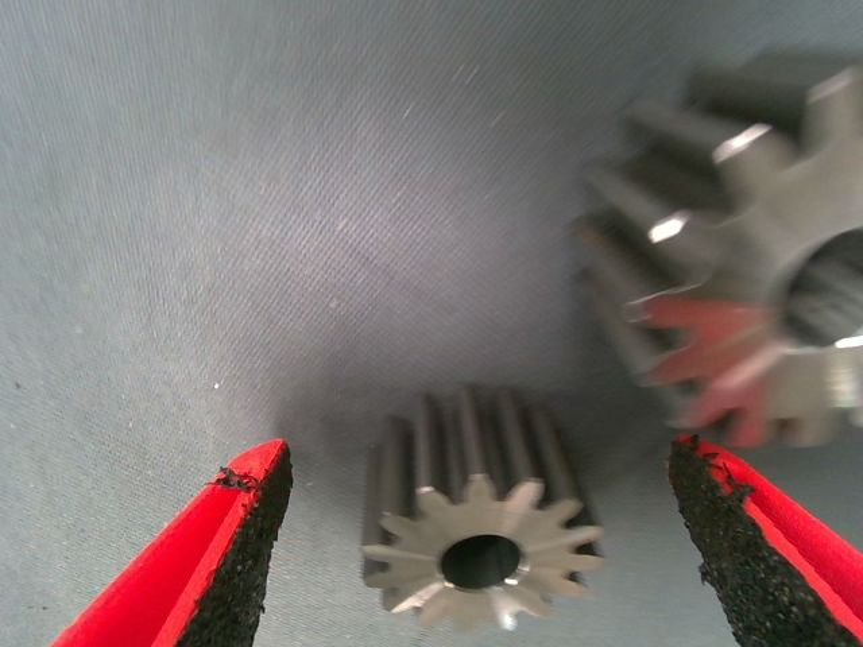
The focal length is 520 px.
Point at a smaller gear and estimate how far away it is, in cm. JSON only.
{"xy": [479, 533], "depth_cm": 8.5}
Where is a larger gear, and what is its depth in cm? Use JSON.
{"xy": [755, 270], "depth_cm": 6.1}
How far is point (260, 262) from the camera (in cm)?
8.7
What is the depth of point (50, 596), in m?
0.123
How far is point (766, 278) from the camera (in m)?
0.061
